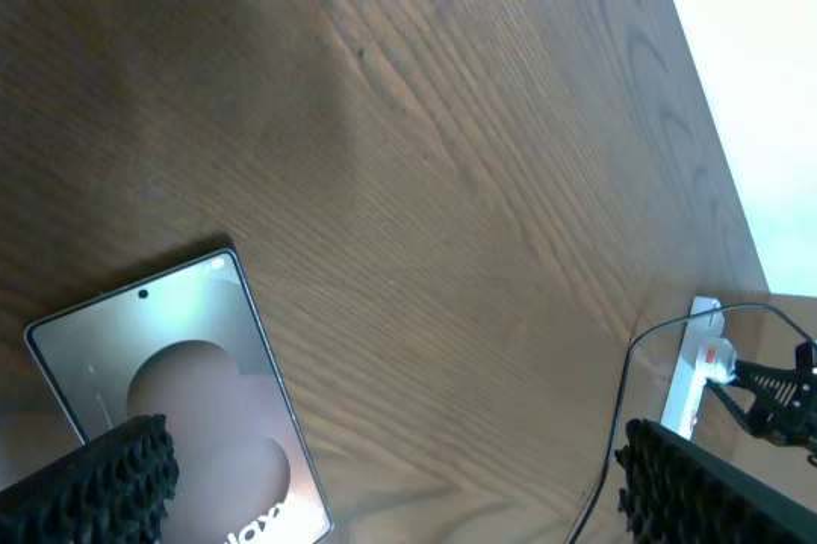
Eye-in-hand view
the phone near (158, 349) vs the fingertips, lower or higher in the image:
higher
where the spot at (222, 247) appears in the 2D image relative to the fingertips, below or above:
above
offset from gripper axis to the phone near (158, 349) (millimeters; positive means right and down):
(-97, 38)
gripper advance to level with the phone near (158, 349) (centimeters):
9
